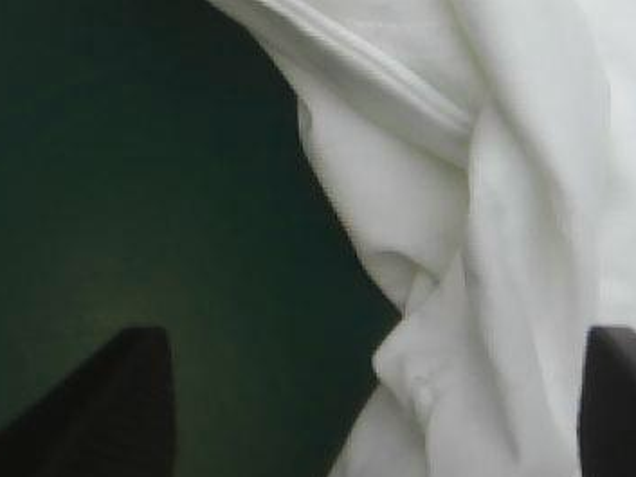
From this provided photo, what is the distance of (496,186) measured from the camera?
15.8 cm

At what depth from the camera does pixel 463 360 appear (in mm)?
175

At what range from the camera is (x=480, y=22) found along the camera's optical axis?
152 mm

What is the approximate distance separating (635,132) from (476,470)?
3.29 inches

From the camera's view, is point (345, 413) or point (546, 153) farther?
point (345, 413)

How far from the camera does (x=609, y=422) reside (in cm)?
10.7

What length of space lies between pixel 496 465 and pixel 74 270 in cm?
12.2

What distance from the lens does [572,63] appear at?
0.161 metres

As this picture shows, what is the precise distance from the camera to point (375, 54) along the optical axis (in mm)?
164

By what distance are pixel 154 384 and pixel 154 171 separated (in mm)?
122

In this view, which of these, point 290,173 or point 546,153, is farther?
point 290,173

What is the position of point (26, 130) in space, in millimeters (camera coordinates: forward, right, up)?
(231, -74, 28)

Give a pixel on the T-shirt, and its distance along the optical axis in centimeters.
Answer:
(508,220), 16.0 centimeters

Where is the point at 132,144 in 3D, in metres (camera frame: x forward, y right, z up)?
(0.226, -0.046, 0.024)

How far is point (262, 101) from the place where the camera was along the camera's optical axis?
0.218 metres

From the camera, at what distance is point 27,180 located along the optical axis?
23.3 centimetres

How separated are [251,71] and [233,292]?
0.184ft
